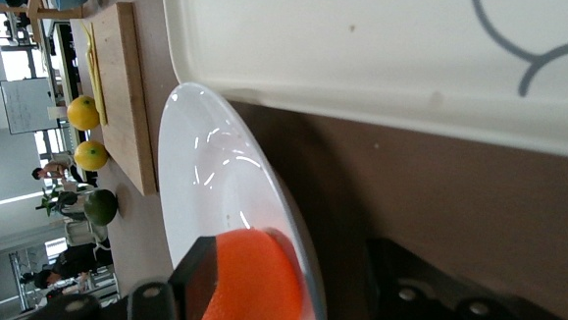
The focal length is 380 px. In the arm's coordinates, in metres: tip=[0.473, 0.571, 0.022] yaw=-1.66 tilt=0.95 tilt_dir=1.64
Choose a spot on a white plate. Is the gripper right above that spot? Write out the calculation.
White plate: pixel (219, 185)
Going straight down, the gripper lands at: (331, 239)
Error right in the picture ≈ -0.109 m
Error up in the picture ≈ -0.009 m (measured in the arm's xy plane; from this camera angle, the point appears above the landing spot)
Picture right, in the arm's axes = (cos(yaw), sin(yaw)) = (cos(-1.66), sin(-1.66)) = (-0.089, -0.996)
Picture up, in the arm's axes = (-sin(yaw), cos(yaw)) = (0.996, -0.089)
Move = error right × picture right + error up × picture up = -0.109 × (-0.089, -0.996) + (-0.009) × (0.996, -0.089) = (0.001, 0.109) m
Goal = tip + move = (0.473, 0.571) + (0.001, 0.109) = (0.474, 0.680) m
Length of the move = √(0.001² + 0.109²) = 0.109 m
Lined up (within 0.02 m)? 0.109 ≥ 0.02, so no
